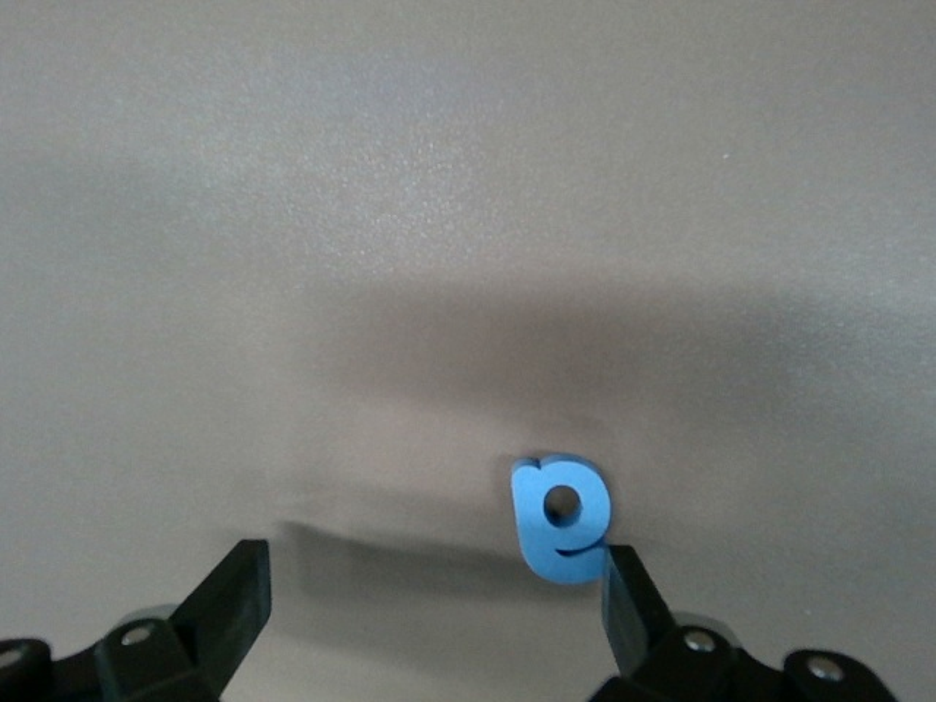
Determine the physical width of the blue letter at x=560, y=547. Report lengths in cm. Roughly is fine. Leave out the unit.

2

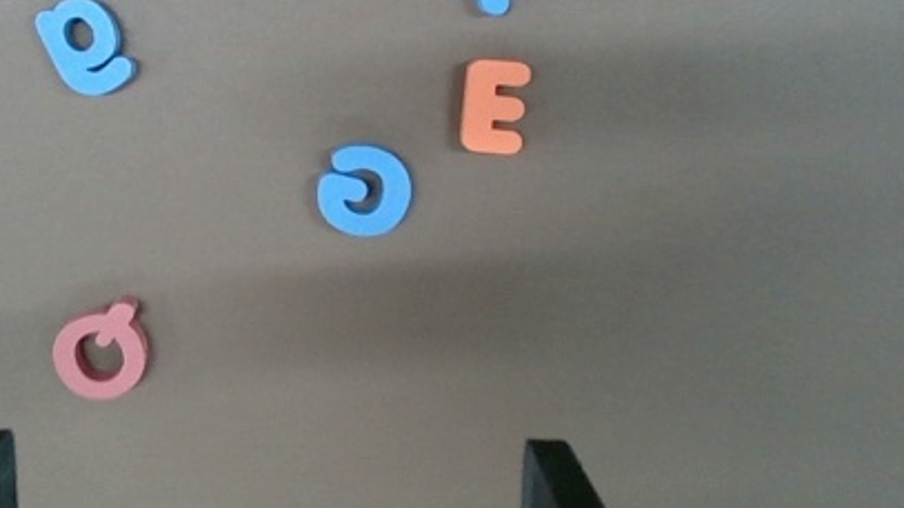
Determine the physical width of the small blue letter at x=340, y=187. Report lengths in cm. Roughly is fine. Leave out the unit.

3

